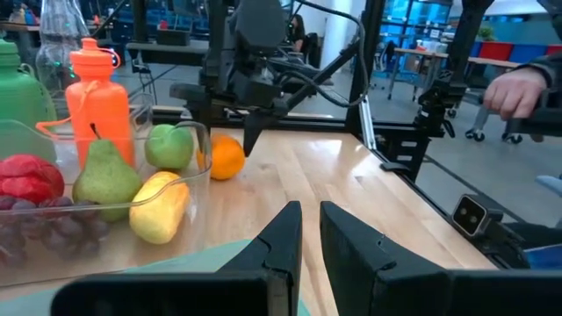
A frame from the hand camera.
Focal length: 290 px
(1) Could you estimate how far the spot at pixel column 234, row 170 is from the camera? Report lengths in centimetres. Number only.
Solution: 46.2
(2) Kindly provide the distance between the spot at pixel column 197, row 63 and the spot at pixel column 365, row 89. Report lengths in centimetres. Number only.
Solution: 68.1
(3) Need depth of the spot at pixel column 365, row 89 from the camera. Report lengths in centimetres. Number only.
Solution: 72.0
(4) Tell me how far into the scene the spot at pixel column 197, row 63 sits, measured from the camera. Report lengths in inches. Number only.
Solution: 42.9
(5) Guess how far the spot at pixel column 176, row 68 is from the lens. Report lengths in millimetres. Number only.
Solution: 1122
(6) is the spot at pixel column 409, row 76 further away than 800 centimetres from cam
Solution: No
